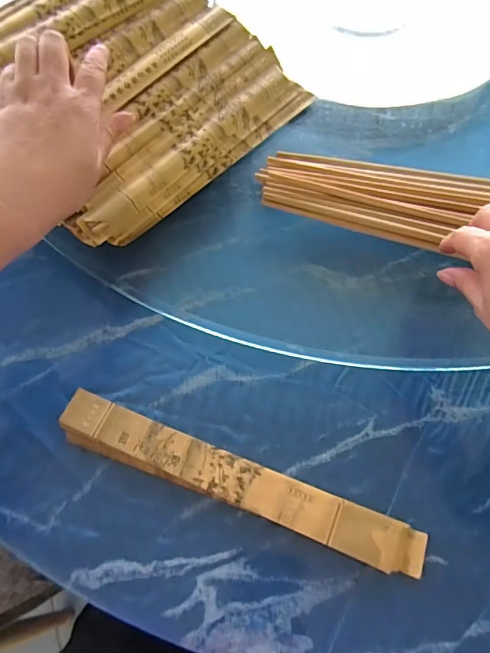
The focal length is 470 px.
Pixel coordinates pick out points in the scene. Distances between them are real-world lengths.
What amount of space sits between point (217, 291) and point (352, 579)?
10.02 inches

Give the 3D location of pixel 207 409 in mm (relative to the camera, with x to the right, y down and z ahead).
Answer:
(-31, 68, 387)

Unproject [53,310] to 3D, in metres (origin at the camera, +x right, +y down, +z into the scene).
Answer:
(-0.174, -0.015, 0.427)

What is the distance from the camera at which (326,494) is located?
342mm

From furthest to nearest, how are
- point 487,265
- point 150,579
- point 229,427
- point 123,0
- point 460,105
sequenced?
point 460,105
point 123,0
point 229,427
point 150,579
point 487,265

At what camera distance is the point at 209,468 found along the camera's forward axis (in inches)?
13.86

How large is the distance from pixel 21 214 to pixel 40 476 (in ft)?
0.658

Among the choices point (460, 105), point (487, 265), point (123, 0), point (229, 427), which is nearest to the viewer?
point (487, 265)

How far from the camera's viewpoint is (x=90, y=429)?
0.364 m

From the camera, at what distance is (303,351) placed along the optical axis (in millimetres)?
370

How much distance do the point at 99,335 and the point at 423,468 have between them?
0.957 ft

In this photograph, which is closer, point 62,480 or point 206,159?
point 62,480

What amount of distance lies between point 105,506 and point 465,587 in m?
0.264

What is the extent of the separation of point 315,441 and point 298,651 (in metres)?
0.141

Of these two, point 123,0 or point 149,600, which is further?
point 123,0

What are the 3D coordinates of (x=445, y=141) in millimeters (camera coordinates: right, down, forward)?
(204, -188, 477)

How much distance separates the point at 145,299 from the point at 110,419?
4.25 inches

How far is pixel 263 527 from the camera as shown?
1.131ft

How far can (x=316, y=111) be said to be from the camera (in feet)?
1.614

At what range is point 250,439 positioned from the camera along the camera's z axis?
0.374 meters

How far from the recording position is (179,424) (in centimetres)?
38.1

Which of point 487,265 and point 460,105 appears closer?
point 487,265

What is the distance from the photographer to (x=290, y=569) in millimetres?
334
